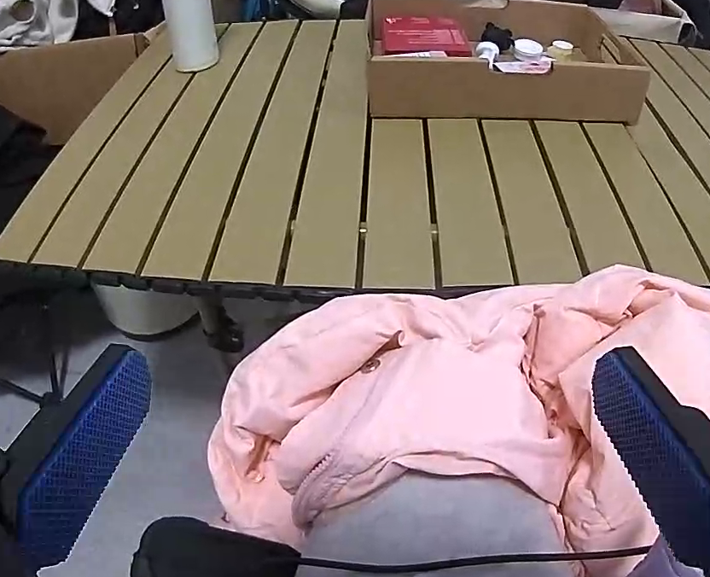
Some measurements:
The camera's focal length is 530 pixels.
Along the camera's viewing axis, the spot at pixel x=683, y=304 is 282 mm out.
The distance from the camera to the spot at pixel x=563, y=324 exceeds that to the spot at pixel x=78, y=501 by 248 mm.
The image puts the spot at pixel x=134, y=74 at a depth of 629 mm.
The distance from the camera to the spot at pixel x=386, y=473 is 262 mm.
